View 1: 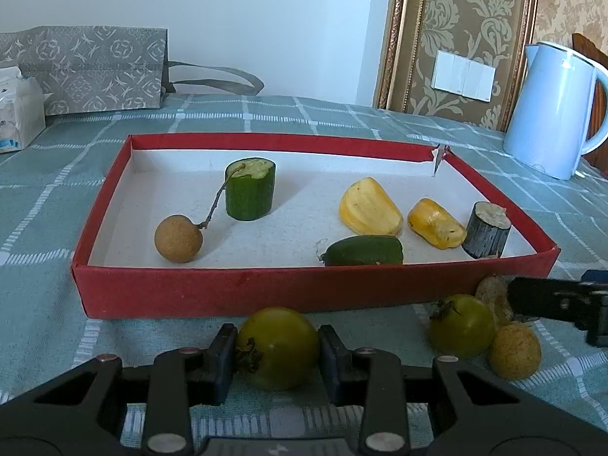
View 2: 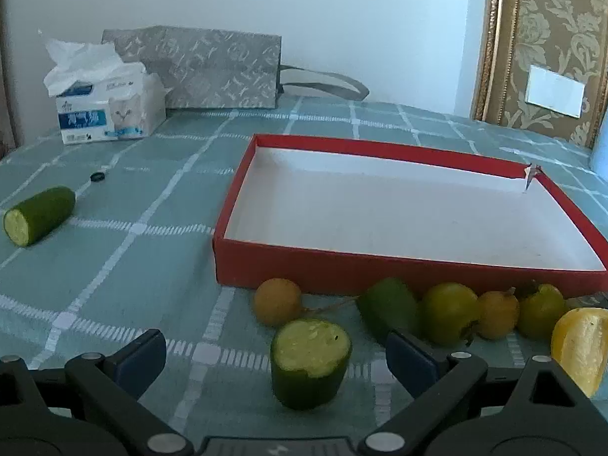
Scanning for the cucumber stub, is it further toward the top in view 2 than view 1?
No.
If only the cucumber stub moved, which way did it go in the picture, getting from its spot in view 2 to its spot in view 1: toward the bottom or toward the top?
Toward the top.
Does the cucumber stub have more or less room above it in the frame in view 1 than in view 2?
Less.
